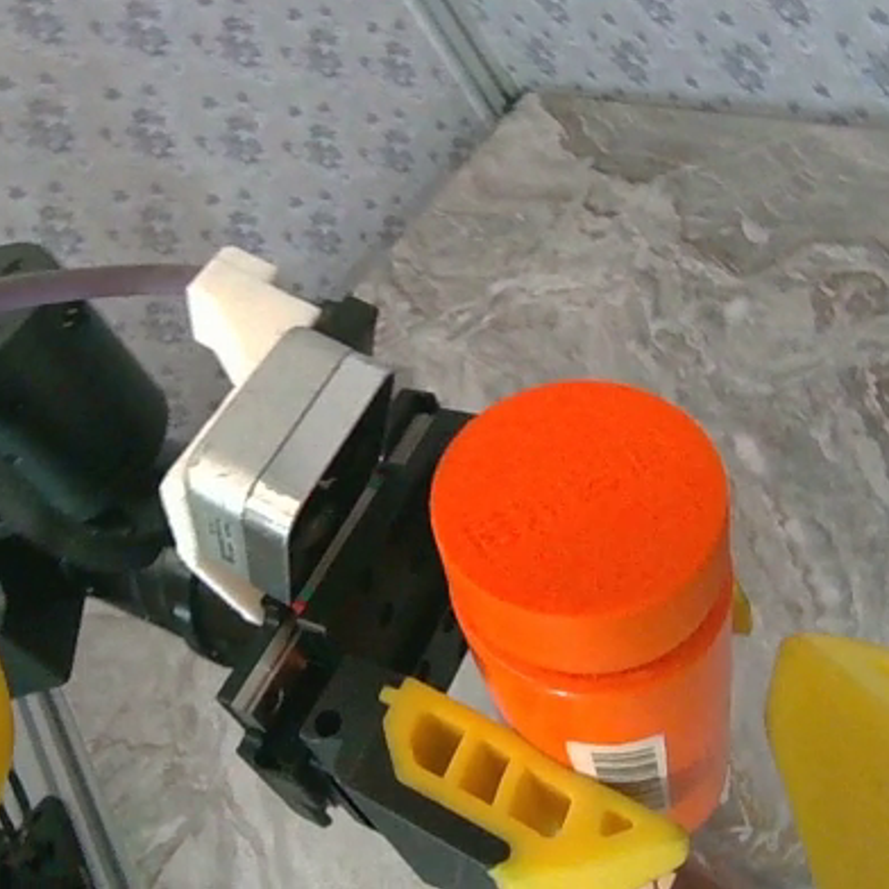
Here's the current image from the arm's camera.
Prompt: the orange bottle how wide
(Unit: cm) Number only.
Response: 4.9

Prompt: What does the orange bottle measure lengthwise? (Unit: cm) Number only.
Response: 7.6

